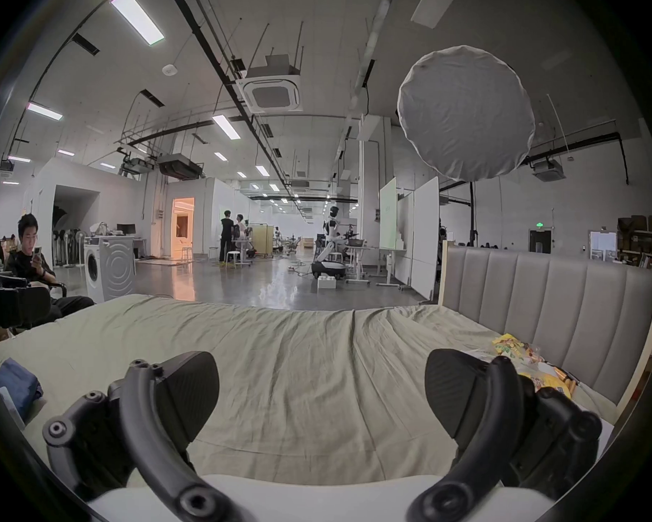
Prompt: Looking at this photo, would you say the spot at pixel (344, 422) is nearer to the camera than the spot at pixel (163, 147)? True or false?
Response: true

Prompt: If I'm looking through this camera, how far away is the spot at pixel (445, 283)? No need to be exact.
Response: 103 centimetres

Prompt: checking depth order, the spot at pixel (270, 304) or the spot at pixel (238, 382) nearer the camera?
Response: the spot at pixel (238, 382)

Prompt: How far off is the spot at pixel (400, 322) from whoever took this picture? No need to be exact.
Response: 85 centimetres

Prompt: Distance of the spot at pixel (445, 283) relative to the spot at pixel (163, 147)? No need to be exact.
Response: 877 centimetres

